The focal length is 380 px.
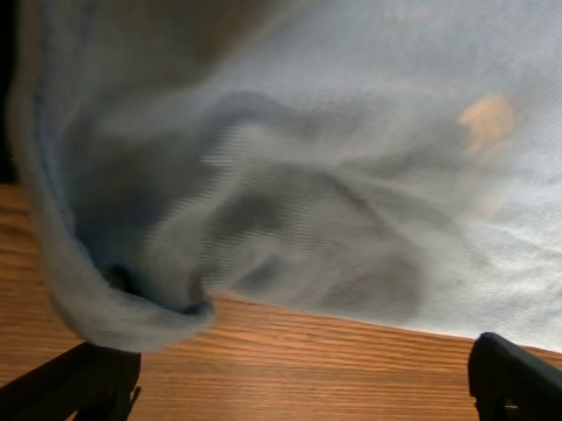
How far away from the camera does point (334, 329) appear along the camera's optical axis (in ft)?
0.455

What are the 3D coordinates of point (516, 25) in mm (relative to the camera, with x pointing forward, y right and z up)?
(76, 50, 39)

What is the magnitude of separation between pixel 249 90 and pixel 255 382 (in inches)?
4.84

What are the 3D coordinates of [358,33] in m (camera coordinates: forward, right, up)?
(0.076, 0.016, 0.036)

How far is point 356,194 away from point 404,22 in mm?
42

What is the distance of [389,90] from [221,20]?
38 mm

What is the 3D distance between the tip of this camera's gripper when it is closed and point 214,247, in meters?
0.035

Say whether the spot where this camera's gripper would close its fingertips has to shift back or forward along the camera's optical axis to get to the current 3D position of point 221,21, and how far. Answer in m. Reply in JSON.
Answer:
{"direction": "back", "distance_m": 0.022}

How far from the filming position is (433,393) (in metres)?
0.172

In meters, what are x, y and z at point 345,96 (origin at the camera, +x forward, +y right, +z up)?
(0.084, 0.015, 0.026)

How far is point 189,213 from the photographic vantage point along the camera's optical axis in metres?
0.098

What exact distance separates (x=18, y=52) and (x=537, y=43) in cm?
10.6

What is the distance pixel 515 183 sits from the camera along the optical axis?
100mm

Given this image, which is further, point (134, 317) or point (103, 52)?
point (134, 317)

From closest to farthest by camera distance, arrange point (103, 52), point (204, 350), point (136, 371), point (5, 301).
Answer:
1. point (103, 52)
2. point (136, 371)
3. point (5, 301)
4. point (204, 350)

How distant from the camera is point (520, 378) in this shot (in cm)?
7.0

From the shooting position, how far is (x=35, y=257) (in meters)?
0.112

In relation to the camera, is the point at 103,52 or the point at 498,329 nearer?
the point at 103,52

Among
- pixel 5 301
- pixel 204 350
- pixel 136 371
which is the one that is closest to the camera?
pixel 136 371

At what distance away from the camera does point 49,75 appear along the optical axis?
0.255 feet

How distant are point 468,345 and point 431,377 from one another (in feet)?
0.081

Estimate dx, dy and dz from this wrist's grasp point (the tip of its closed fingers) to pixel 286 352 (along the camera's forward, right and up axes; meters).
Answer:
(0.051, -0.004, -0.021)

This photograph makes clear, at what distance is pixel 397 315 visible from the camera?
0.404ft

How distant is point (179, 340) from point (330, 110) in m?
0.094

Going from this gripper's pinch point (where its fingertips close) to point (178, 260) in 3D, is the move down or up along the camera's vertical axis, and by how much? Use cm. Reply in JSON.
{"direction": "up", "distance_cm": 2.0}

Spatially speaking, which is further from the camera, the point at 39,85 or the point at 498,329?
the point at 498,329

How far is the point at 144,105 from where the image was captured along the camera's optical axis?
83 millimetres
